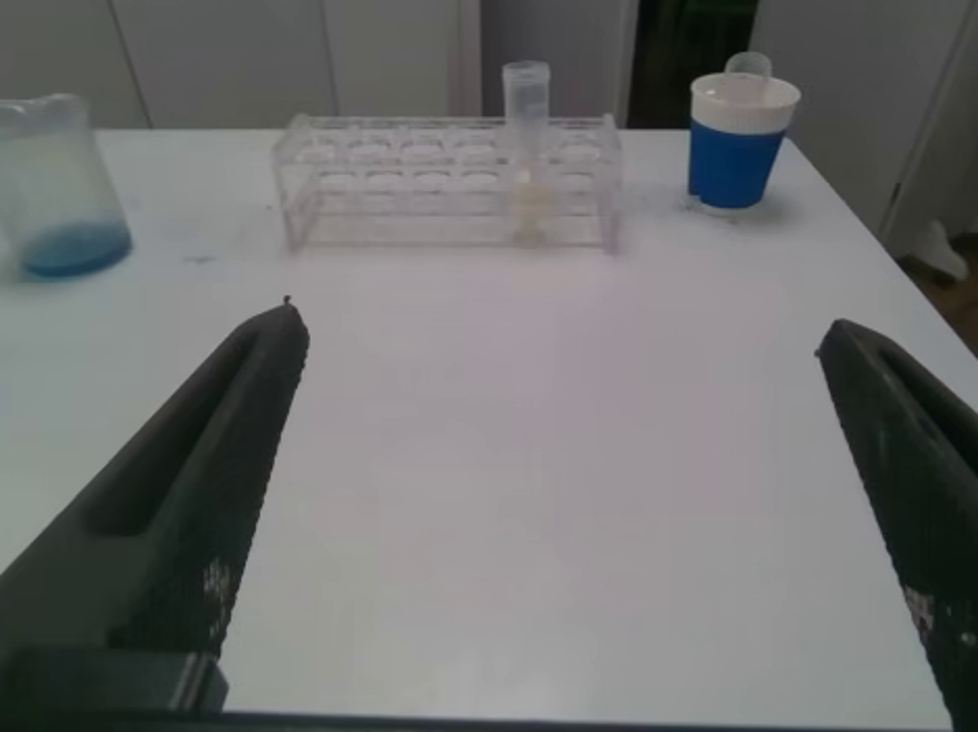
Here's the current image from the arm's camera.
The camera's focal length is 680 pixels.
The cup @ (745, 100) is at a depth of 0.489 m.
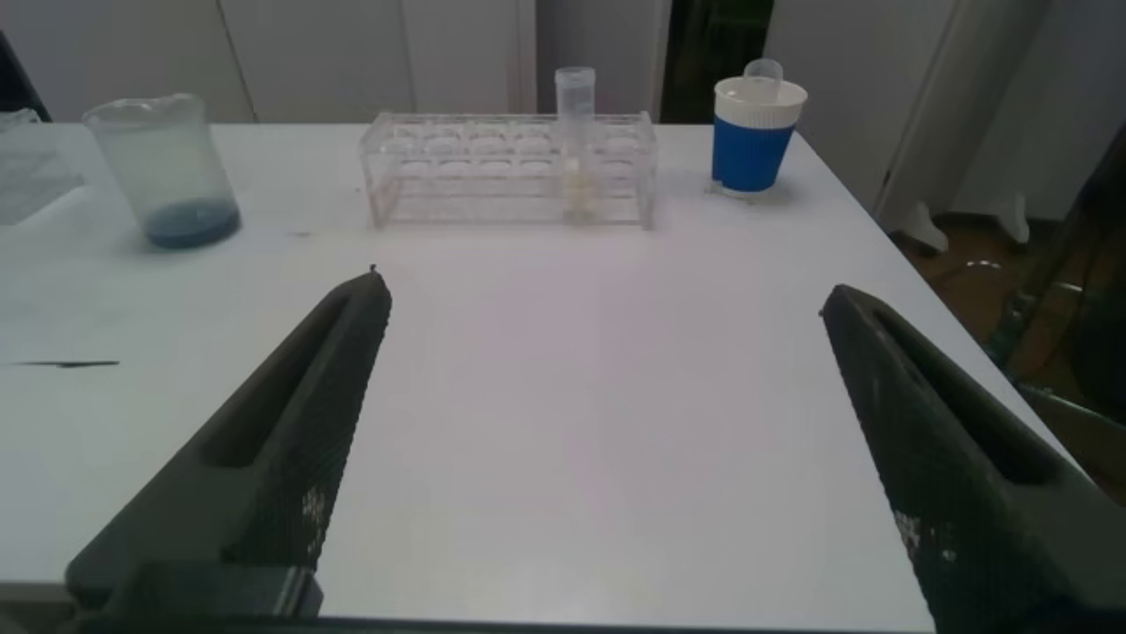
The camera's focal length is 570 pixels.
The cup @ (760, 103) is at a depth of 0.478 m.
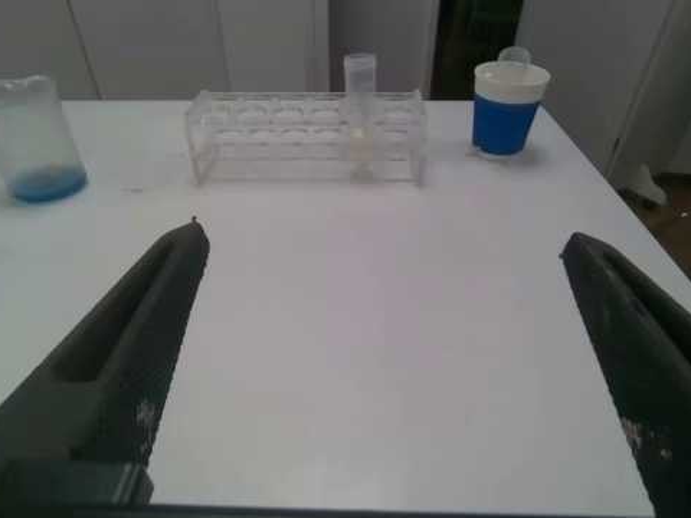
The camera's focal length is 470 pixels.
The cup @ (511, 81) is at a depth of 0.490 m.
